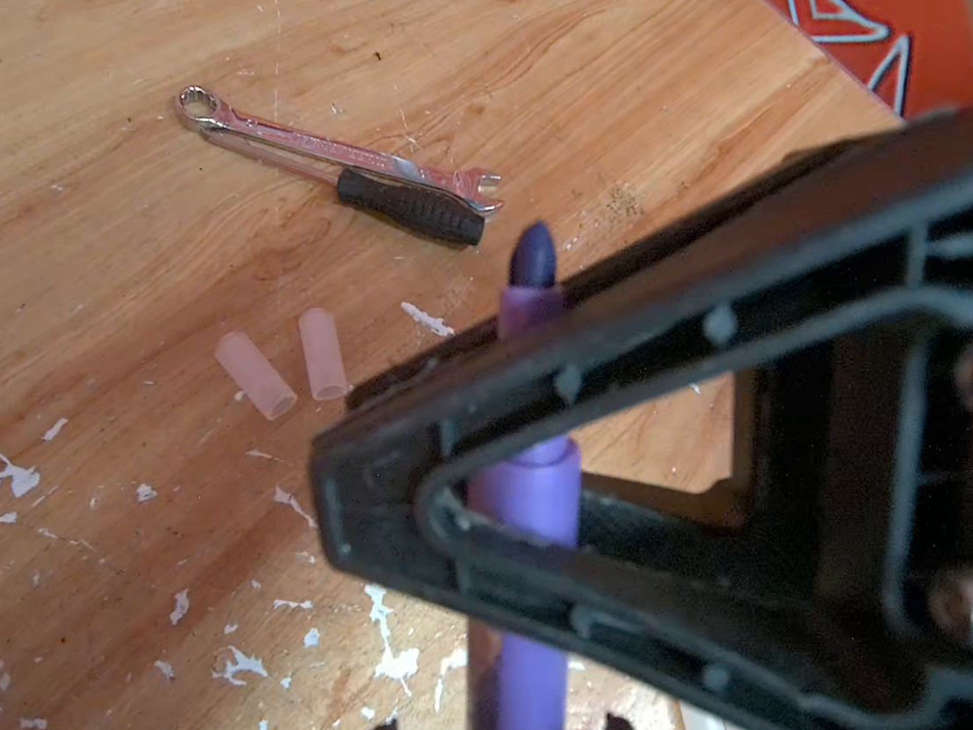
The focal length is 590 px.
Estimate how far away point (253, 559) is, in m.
0.233
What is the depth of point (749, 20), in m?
0.428
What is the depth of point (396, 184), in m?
0.310
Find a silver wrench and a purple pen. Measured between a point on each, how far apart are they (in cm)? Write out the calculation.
Silver wrench: at (253, 135), depth ≈ 29.6 cm
Purple pen: at (526, 492), depth ≈ 7.2 cm
Offset across the image ≈ 18.8 cm
Depth offset = 29.6 − 7.2 = 22.4 cm
Distance = √(offset across the image² + depth offset²) = √(18.8² + 22.4²) = 29.2 cm
